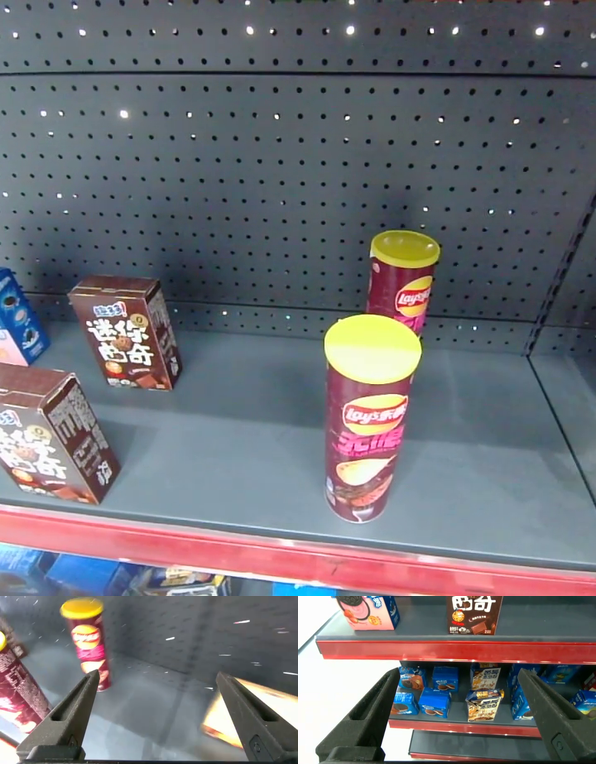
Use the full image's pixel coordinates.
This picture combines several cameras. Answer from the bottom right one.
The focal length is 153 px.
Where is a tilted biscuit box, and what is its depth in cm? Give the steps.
Pixel: (484, 705)
Edge pixels: (467, 706), (499, 704)
Size in pixels = sqrt((499 - 467)^2 + (706 - 704)^2) = 32 px
Physical size: about 10.8 cm
Distance from the camera = focal length * physical size / size in pixels = 153 * 10.8 / 32 = 51.6 cm
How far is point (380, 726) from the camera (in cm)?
9.1
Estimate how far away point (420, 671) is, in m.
0.626
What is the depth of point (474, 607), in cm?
21.2
